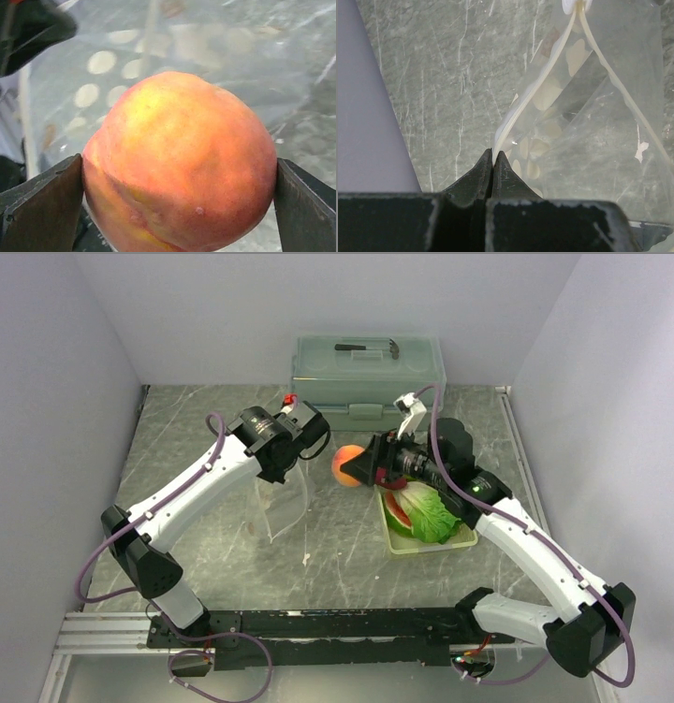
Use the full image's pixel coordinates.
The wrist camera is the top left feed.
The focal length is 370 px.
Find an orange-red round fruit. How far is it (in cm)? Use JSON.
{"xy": [177, 170], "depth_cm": 11.8}
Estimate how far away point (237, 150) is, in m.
0.125
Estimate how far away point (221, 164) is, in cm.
12.2
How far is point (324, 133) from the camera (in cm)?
40.8
